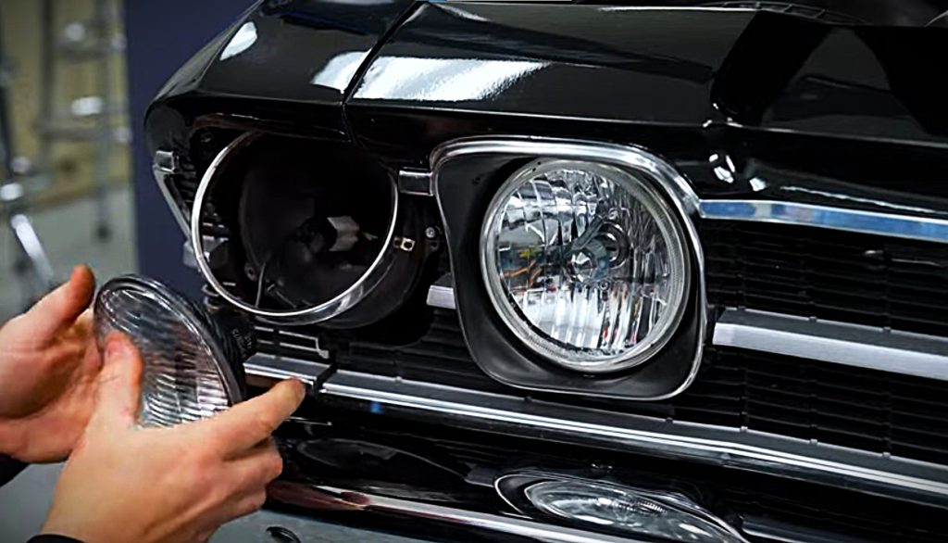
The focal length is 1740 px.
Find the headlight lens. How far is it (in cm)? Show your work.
Pixel: (585, 265)
Edge pixels: (513, 176), (657, 350)
Size in pixels = √((657 − 513)² + (350 − 176)²) = 226 px
Actual size ≈ 13.8 cm
Distance from the camera = focal length × actual size ÷ size in pixels = 1740 × 13.8 ÷ 226 = 106.2 cm
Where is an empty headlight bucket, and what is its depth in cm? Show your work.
Pixel: (306, 232)
Edge pixels: (196, 192), (418, 273)
Size in pixels = √((418 − 196)² + (273 − 192)²) = 236 px
Actual size ≈ 15.8 cm
Distance from the camera = focal length × actual size ÷ size in pixels = 1740 × 15.8 ÷ 236 = 116.5 cm
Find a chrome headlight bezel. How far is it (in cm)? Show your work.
Pixel: (472, 301)
Edge pixels: (443, 144), (677, 392)
Size in pixels = √((677 − 443)² + (392 − 144)²) = 341 px
Actual size ≈ 20.8 cm
Distance from the camera = focal length × actual size ÷ size in pixels = 1740 × 20.8 ÷ 341 = 106.1 cm
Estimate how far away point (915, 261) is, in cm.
98.8
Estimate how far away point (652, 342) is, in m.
1.059
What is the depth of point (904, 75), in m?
1.011
